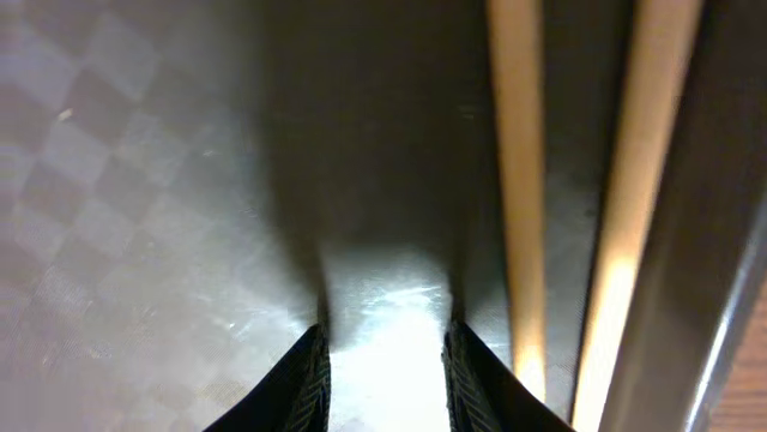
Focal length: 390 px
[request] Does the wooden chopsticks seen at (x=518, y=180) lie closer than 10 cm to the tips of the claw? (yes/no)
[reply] Yes.
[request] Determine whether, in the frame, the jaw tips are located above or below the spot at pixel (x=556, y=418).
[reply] Above.
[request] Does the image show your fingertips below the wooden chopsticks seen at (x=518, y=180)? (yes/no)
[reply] Yes.
